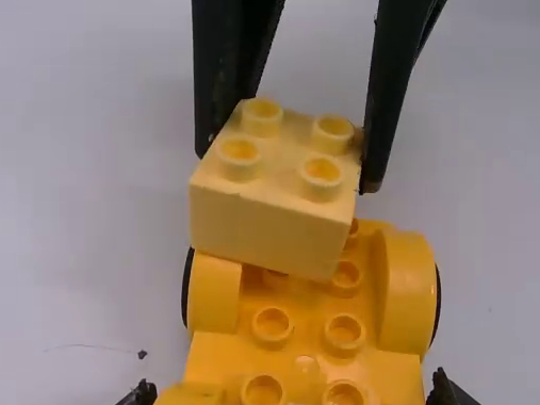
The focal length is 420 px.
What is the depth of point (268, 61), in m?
0.215
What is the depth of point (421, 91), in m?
0.208
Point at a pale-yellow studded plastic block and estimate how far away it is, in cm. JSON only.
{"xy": [273, 188], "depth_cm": 8.3}
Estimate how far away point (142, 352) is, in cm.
11.1
